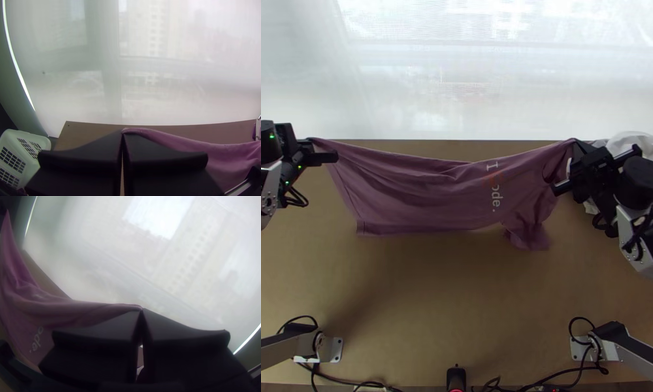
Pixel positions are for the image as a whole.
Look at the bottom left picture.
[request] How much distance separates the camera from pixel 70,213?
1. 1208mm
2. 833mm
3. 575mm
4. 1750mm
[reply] 3
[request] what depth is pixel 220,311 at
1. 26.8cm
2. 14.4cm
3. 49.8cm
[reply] 3
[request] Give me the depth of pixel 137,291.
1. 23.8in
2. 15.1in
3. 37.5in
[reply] 1
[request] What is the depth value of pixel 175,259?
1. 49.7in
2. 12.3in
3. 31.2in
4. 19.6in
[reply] 4
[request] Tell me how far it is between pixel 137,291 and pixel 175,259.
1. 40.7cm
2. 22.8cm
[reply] 2
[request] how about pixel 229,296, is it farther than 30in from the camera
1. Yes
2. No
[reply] 2
